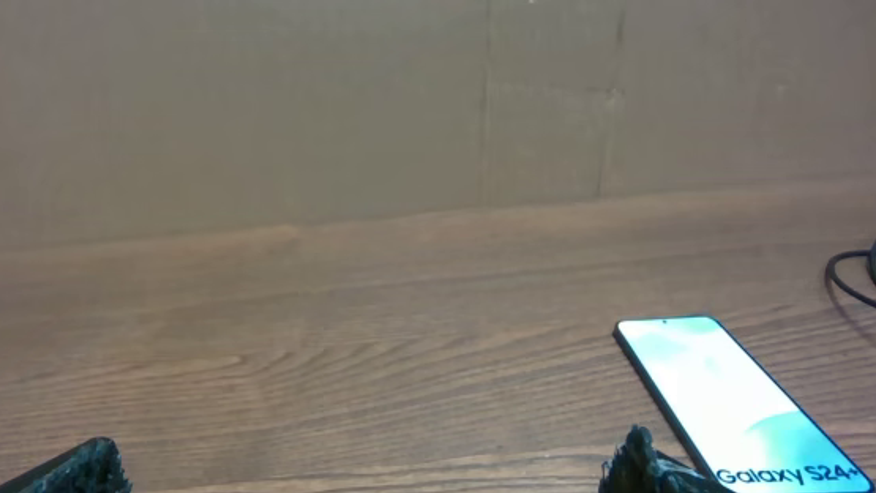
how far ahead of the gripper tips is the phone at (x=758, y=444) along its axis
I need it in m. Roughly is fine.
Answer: 0.15 m in the pointing direction.
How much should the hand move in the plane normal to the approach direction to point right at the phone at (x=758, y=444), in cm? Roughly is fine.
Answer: It's 21 cm to the right and 13 cm down.
